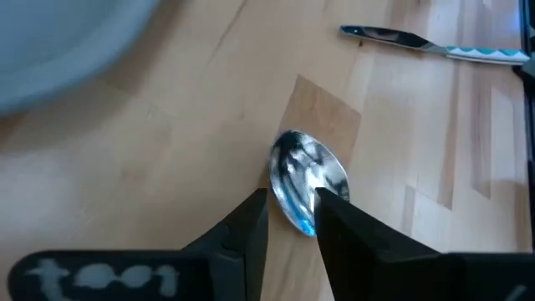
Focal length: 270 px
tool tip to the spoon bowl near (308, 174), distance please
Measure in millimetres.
roughly 21 millimetres
